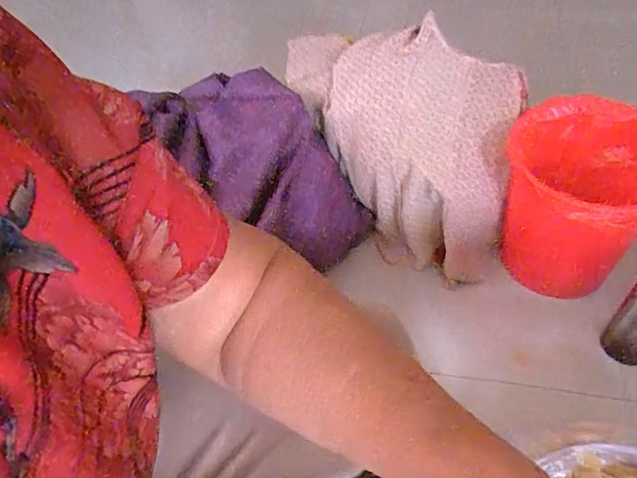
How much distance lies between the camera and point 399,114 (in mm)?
839

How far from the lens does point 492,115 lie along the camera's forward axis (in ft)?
2.698

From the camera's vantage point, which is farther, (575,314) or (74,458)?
(575,314)

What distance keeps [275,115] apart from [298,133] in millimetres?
54

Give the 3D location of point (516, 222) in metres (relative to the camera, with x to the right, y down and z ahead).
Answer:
(0.349, -0.030, 0.846)

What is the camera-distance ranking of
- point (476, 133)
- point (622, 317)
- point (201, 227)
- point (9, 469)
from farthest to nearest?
1. point (476, 133)
2. point (622, 317)
3. point (201, 227)
4. point (9, 469)

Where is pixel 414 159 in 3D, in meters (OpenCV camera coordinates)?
(0.163, -0.136, 0.825)

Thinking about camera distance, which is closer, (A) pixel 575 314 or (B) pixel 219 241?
(B) pixel 219 241

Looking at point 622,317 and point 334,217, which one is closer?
point 622,317

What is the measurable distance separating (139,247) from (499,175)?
0.726m

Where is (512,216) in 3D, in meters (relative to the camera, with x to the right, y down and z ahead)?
(0.341, -0.039, 0.843)

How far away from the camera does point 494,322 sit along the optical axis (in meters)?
0.874

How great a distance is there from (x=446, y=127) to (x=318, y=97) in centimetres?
24.8

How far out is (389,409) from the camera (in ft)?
0.766

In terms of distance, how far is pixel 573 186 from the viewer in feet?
2.632

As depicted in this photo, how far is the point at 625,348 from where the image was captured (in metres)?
0.750

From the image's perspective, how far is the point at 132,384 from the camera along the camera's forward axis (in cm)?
24.2

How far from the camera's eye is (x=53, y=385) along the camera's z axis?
20.2 centimetres

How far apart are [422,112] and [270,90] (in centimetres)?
28.7

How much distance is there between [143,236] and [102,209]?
27 millimetres

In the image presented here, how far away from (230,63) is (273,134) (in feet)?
0.846

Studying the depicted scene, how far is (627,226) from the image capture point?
79.4 cm

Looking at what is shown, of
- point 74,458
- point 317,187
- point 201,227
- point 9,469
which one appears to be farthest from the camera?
point 317,187
